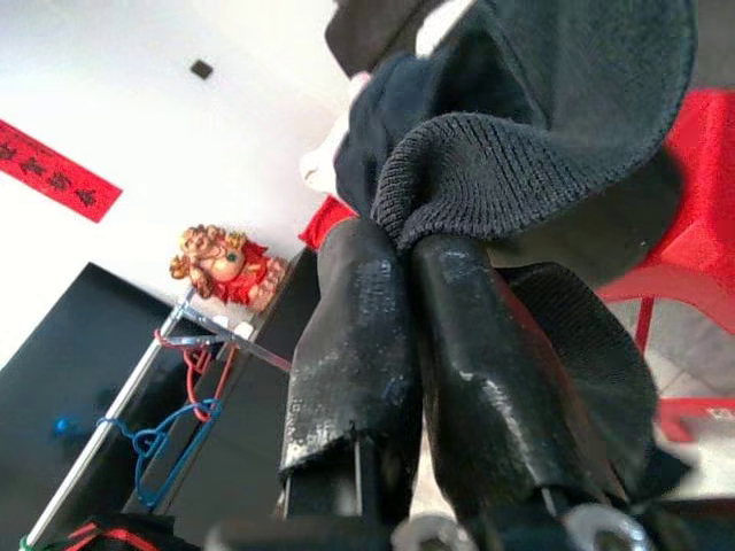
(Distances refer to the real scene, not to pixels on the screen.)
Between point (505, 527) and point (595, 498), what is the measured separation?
0.014m

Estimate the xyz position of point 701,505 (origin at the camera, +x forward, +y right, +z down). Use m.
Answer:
(0.063, 0.045, 0.032)

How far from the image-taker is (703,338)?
0.867 metres

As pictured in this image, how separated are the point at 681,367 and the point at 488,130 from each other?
0.994 m

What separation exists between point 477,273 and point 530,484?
0.031m

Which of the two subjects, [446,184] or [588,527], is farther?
[446,184]

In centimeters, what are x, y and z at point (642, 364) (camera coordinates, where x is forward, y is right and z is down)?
(10.8, 6.4, 2.2)

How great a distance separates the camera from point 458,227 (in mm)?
78

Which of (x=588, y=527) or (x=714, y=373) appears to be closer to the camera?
(x=588, y=527)

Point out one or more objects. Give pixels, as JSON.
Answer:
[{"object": "blue hanger", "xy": [151, 442]}, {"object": "garment", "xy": [516, 125]}]

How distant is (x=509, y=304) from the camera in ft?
0.210

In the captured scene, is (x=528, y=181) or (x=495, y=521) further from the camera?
(x=528, y=181)

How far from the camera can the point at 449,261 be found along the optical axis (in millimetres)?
70

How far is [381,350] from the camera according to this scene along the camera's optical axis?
0.060 m

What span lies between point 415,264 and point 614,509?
43mm

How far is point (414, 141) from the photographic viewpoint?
0.092 m

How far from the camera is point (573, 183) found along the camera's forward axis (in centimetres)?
8.0

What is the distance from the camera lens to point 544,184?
8.1 cm
